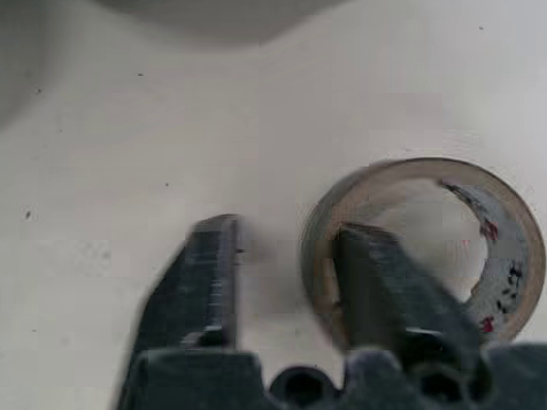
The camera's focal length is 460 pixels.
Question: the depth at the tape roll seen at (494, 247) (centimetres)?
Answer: It's roughly 12.2 cm from the lens.

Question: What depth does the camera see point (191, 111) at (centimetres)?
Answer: About 10.9 cm.

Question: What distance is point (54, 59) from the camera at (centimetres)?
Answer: It's about 10.2 cm away.

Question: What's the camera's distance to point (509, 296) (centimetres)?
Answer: I'd estimate 11.6 cm.

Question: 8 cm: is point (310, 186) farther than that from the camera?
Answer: Yes.

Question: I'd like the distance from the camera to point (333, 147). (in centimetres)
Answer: About 11.5 cm from the camera.

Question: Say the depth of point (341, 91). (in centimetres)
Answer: Maybe 11.7 cm.

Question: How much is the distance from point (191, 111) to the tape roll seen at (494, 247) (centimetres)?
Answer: I'd say 8.6 cm.

